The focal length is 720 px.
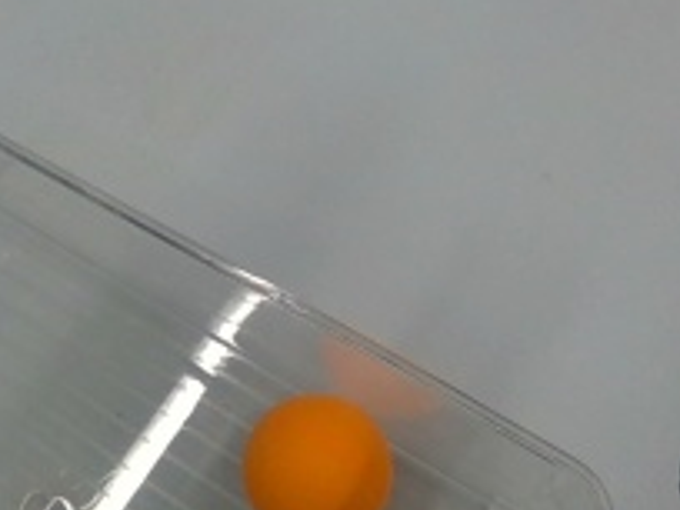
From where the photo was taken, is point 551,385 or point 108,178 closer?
point 551,385

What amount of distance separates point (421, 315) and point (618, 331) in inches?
2.31

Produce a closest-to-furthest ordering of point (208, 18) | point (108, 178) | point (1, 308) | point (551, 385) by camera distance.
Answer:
point (551, 385)
point (1, 308)
point (108, 178)
point (208, 18)

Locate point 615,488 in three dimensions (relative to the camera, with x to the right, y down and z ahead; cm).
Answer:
(7.7, 6.6, 20.9)

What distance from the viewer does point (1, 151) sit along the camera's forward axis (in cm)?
18.3

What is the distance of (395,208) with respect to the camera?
0.250 meters

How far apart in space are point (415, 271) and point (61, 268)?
0.123m

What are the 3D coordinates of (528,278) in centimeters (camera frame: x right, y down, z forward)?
(5.9, 0.8, 23.6)

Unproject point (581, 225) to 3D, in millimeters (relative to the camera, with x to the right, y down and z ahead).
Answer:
(77, -9, 243)

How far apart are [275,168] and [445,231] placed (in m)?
0.064

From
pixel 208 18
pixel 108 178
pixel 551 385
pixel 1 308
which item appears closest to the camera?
pixel 551 385

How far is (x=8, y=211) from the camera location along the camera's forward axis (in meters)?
0.259

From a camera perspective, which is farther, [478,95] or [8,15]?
[8,15]

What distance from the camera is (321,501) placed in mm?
174

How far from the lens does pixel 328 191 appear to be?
0.834 ft

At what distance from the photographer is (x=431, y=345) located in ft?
0.751

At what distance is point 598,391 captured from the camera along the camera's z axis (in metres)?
0.220

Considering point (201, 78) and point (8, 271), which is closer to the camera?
point (8, 271)

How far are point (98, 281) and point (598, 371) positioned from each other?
16.4 cm

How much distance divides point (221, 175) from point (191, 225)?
0.022 meters

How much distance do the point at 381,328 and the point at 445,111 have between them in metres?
0.084

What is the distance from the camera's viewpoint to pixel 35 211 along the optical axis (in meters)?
0.258

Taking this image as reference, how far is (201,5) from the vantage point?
11.58 inches
